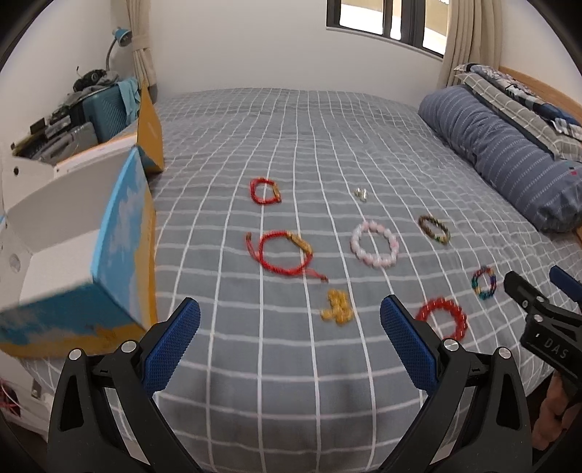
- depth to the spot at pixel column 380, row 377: 6.4 inches
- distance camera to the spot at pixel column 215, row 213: 12.4 inches
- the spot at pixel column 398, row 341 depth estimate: 3.4 inches
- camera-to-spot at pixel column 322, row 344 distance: 7.6 inches
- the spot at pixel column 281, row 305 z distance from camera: 8.8 inches
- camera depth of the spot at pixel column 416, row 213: 13.6 inches
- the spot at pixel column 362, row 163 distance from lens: 19.3 inches
